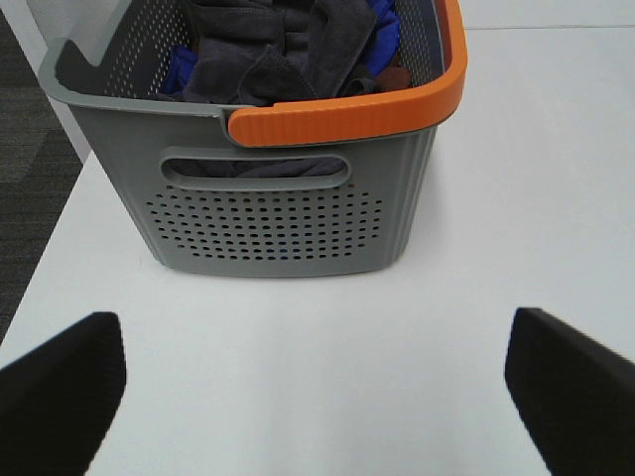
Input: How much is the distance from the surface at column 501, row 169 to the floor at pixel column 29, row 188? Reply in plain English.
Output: The distance separating the surface at column 501, row 169 and the floor at pixel column 29, row 188 is roughly 1.43 m.
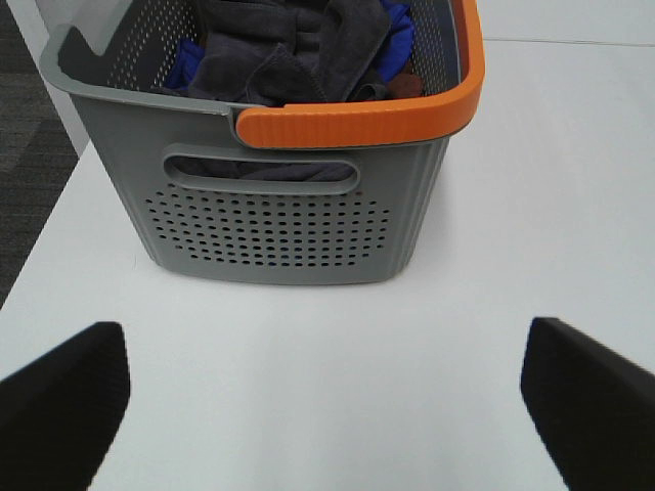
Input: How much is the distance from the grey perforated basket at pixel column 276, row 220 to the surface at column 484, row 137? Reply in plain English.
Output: The distance separating the grey perforated basket at pixel column 276, row 220 and the surface at column 484, row 137 is roughly 0.31 m.
